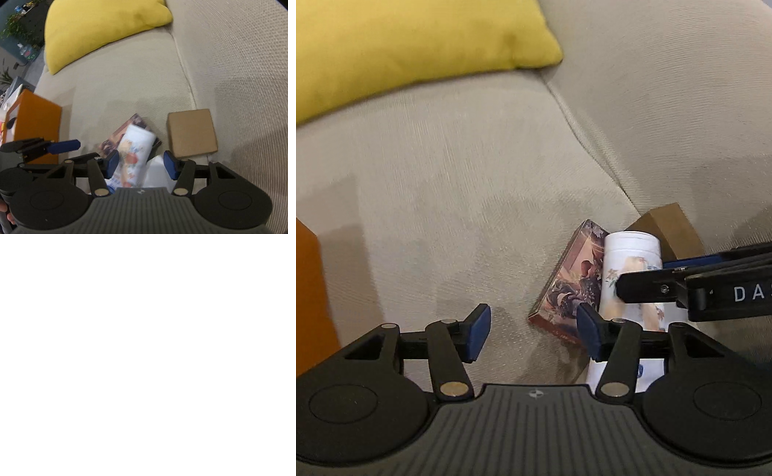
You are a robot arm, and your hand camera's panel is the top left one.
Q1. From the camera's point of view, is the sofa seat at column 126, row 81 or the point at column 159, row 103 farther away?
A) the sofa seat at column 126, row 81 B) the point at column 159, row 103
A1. A) the sofa seat at column 126, row 81

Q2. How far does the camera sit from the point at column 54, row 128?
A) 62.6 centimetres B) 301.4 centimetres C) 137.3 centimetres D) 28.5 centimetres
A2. D) 28.5 centimetres

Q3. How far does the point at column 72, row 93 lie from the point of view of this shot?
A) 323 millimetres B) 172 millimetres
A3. A) 323 millimetres

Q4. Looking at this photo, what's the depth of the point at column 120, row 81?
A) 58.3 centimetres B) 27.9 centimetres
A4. B) 27.9 centimetres

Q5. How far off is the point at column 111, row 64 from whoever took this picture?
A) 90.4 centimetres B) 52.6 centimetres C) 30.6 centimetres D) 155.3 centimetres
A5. C) 30.6 centimetres

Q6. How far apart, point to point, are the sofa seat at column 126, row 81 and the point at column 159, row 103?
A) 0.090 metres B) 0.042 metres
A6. A) 0.090 metres

